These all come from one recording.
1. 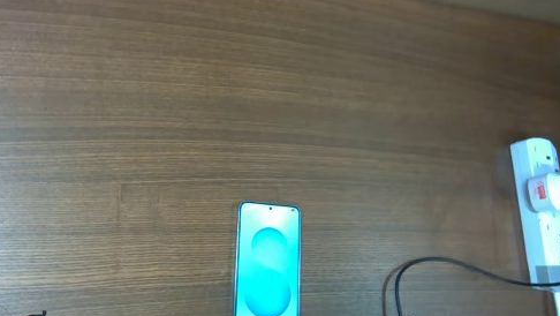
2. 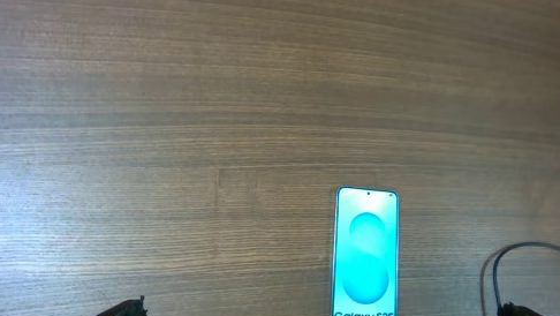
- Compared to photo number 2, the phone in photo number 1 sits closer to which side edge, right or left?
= left
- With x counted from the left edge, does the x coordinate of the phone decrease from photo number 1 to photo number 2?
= no
